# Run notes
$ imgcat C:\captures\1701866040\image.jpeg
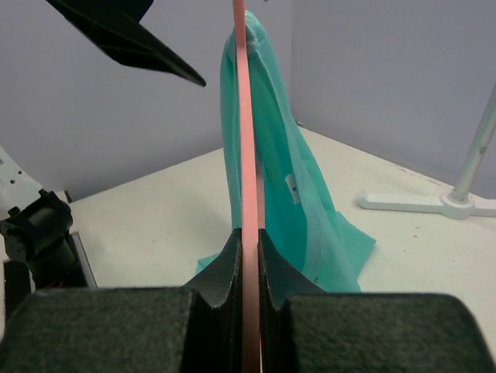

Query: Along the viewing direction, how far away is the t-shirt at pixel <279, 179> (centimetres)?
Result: 22.4 centimeters
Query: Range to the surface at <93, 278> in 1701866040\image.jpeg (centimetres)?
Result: 51.5 centimeters
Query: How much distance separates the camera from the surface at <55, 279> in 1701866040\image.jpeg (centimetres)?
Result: 48.2 centimeters
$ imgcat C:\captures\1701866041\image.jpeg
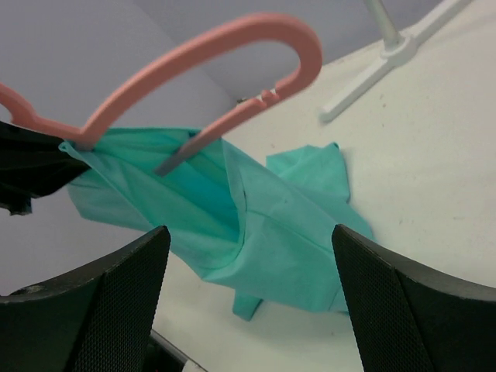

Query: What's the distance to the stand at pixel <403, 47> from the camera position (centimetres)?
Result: 52.9 centimeters
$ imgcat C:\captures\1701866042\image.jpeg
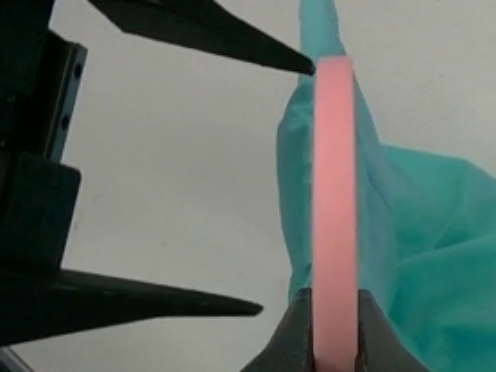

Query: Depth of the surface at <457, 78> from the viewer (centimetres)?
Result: 56.7 centimeters
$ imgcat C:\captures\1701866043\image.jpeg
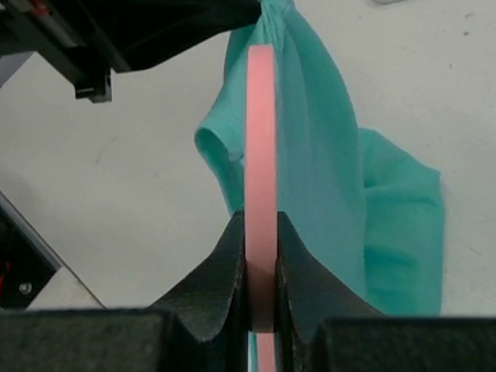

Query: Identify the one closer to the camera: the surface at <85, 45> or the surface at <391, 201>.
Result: the surface at <85, 45>
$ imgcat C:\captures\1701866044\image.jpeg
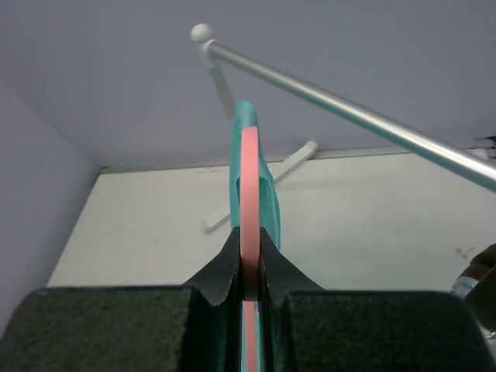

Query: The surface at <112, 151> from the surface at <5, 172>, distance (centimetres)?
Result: 28.4 centimeters
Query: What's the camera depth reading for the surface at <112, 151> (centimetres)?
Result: 97.4 centimeters
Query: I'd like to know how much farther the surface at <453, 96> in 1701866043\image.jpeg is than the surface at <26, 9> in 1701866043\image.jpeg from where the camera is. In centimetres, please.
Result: 34.2 centimeters
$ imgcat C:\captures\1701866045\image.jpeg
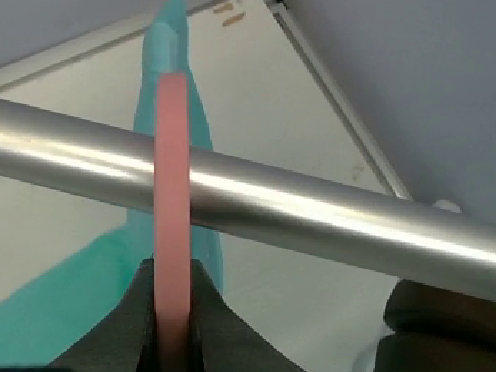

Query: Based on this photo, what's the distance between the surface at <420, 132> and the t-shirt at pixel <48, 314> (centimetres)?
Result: 42.6 centimeters
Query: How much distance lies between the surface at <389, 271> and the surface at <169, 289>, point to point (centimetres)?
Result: 6.2 centimeters
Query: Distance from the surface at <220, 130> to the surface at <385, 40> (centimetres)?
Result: 19.5 centimeters
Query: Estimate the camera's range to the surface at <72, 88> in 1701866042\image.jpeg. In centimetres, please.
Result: 25.3 centimeters
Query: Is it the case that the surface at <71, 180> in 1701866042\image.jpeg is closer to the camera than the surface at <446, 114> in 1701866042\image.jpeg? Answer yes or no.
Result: yes
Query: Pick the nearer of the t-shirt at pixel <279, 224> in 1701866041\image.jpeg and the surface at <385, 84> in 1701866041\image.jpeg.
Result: the t-shirt at pixel <279, 224> in 1701866041\image.jpeg
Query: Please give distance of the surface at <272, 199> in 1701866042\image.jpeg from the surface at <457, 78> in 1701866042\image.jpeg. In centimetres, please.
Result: 18.3 centimeters
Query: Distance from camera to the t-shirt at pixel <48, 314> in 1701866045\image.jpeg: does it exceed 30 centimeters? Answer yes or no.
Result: yes
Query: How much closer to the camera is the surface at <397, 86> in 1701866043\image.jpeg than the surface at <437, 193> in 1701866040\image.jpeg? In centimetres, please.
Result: 8.9 centimeters
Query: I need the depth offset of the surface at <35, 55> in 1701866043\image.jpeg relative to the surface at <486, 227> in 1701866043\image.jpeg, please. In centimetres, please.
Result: 32.9 centimeters
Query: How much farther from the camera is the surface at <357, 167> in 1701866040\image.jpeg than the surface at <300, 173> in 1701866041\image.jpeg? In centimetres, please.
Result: 23.3 centimeters
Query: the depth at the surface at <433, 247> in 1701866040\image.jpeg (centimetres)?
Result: 52.0 centimeters
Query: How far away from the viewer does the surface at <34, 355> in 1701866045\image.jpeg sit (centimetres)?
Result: 50.8 centimeters
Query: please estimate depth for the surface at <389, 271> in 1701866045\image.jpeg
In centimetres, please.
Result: 14.3 centimeters
